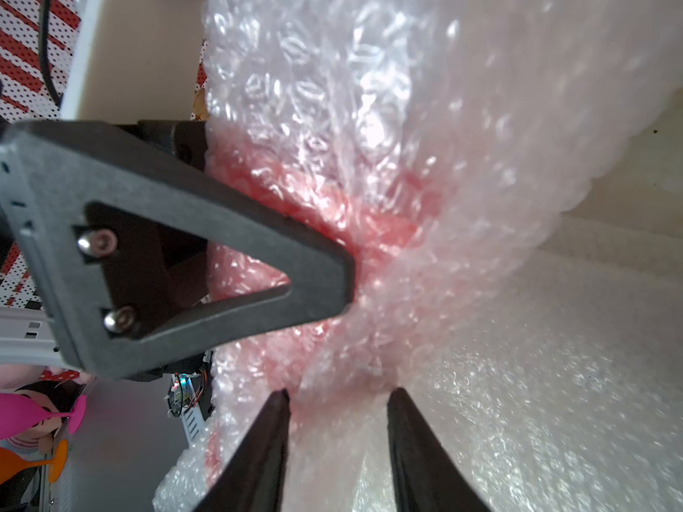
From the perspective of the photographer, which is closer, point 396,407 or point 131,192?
point 131,192

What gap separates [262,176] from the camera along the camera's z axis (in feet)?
0.236

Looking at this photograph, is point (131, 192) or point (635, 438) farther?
point (635, 438)

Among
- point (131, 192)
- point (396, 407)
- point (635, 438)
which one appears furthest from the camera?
point (635, 438)

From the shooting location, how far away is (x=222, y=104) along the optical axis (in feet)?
0.230

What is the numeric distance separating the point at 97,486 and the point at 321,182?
2.464 feet

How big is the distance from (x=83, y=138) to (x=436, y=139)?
78mm

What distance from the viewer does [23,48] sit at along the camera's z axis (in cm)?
43.1

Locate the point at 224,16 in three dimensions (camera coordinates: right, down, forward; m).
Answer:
(-0.026, -0.049, 0.062)

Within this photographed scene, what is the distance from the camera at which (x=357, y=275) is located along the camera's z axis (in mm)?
75

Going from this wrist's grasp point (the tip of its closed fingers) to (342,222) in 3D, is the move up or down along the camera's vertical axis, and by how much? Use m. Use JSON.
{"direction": "up", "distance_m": 0.057}

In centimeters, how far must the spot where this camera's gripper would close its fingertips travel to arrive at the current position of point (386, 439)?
20.6

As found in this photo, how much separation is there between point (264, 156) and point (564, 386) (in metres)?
0.260

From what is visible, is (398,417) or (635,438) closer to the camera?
(398,417)

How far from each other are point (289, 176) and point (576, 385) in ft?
0.839

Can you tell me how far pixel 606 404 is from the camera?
0.203 metres

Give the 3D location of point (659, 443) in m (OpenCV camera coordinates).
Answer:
(0.200, 0.110, 0.187)

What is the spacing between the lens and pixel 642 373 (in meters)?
0.200

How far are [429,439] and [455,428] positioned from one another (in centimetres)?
21.0

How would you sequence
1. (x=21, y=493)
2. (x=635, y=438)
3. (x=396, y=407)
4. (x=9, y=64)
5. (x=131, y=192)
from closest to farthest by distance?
(x=131, y=192)
(x=396, y=407)
(x=635, y=438)
(x=9, y=64)
(x=21, y=493)

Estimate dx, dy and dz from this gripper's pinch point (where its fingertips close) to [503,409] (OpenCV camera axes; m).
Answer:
(0.129, 0.064, 0.136)

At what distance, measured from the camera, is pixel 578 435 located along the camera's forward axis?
8.08 inches

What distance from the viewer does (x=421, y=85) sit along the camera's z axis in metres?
0.050

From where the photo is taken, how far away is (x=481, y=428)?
236 mm

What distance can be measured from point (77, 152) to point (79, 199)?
1.0 centimetres

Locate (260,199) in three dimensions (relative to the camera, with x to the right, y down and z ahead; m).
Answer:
(-0.021, -0.014, 0.075)

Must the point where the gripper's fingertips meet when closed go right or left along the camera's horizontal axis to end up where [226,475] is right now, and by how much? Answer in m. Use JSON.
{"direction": "left", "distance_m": 0.023}
